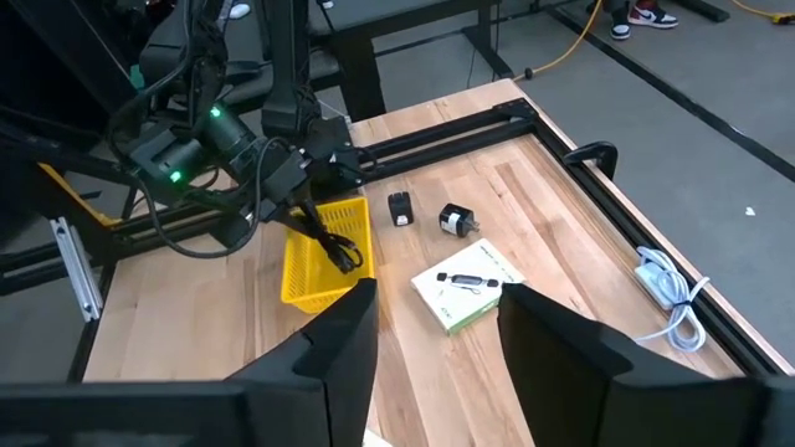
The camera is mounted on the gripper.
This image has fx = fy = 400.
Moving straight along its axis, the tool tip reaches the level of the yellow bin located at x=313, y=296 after 32cm.
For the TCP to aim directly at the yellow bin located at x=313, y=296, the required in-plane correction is 12cm to the left and 19cm down.
